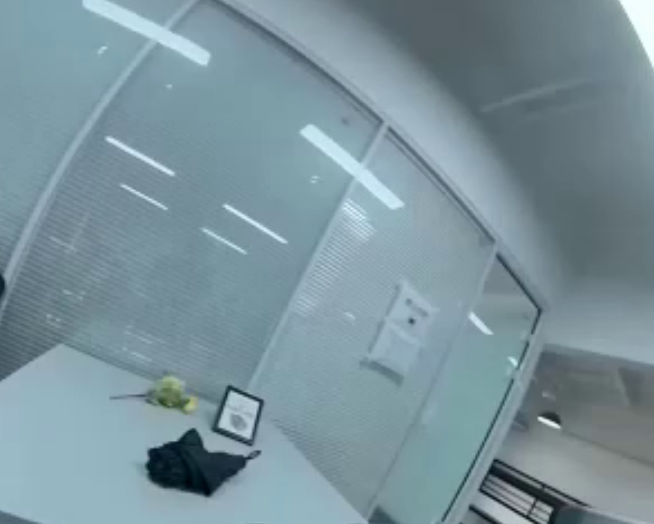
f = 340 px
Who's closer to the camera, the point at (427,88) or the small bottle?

Not in view.

Find the umbrella and give the pixel.

(197,462)

What's the straight distance from the point at (340,342) over to the point at (333,197)?

Approx. 2.4 feet.

